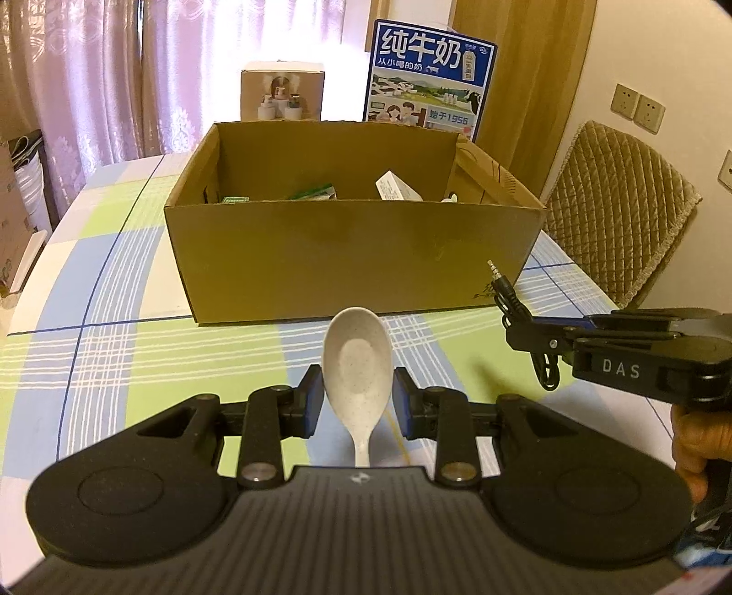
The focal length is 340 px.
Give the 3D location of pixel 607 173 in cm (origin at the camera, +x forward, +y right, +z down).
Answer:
(71.5, 66.6, -33.4)

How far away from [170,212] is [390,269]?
7.28 inches

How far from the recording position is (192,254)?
24.1cm

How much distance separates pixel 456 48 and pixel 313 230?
48.9 centimetres

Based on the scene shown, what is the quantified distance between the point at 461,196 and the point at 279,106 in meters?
0.307

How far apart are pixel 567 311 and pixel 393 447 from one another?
285mm

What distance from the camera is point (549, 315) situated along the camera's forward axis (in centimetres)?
36.3

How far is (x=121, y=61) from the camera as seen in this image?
74.5 cm

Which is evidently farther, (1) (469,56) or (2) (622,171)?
(2) (622,171)

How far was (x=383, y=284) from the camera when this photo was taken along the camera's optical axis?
304mm

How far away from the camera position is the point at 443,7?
1.844ft

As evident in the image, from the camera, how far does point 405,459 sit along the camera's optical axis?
0.226m

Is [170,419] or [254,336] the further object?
[254,336]

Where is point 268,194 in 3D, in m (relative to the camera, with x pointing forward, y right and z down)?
(0.427, -0.128, -0.133)

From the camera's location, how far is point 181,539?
0.124 feet

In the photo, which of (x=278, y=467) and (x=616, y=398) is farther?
(x=616, y=398)

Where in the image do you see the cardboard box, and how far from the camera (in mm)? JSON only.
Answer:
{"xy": [348, 261], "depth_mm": 276}

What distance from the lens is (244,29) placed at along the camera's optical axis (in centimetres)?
81.8
